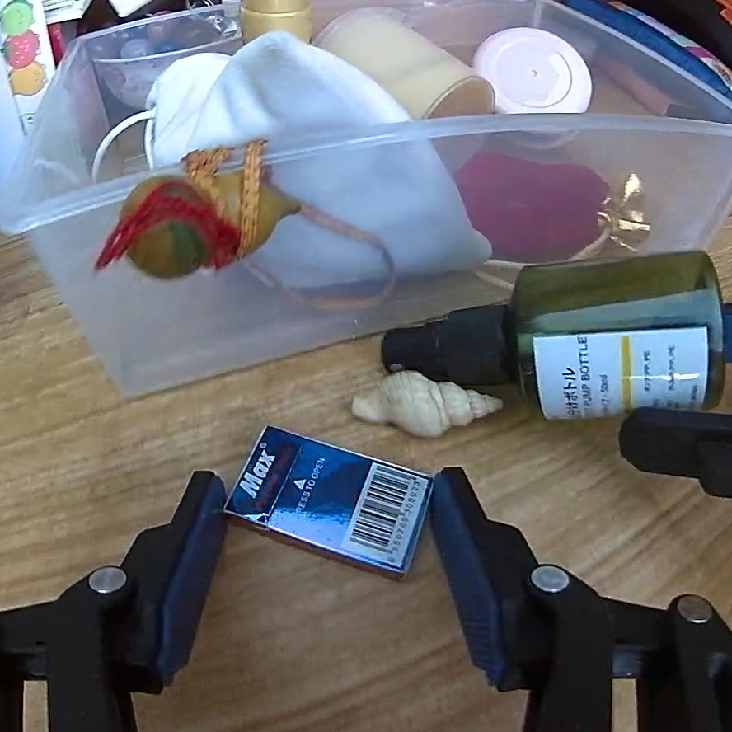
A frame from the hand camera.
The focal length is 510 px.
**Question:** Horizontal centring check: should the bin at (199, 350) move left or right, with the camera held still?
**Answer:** right

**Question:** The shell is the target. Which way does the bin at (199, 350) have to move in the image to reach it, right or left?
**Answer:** right

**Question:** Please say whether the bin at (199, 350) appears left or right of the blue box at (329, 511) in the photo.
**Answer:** left

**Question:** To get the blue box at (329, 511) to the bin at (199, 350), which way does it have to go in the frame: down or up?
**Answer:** up

